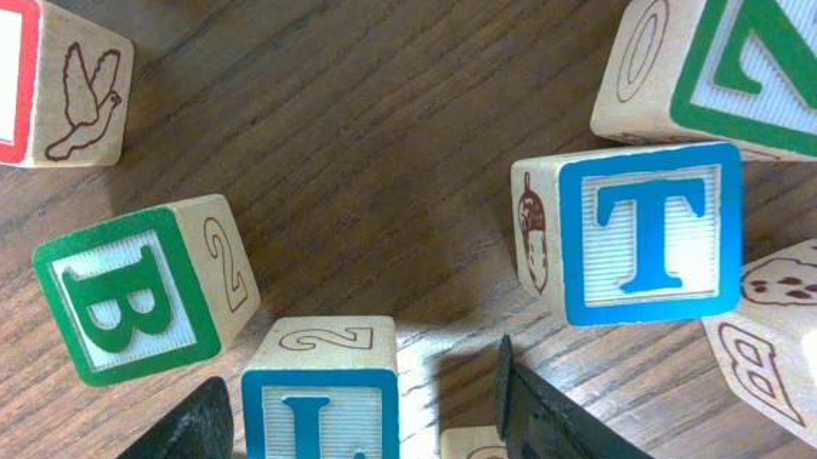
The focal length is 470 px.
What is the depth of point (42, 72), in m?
0.081
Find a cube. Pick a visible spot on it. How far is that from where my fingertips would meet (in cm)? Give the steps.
Where the fingertips would meet: at (353, 414), depth ≈ 9.5 cm
Cube: at (148, 276), depth ≈ 8.4 cm
Forward = object depth - fingertip depth = 8.4 - 9.5 = -1.1 cm
Right of the fingertips ≈ -3.7 cm
Down from the fingertips ≈ -2.9 cm
Total distance = sqrt(forward^2 + right^2 + down^2) = sqrt((-1.1)^2 + (-3.7)^2 + (-2.9)^2) = 4.8 cm
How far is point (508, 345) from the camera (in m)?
0.112
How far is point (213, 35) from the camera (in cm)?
10.6
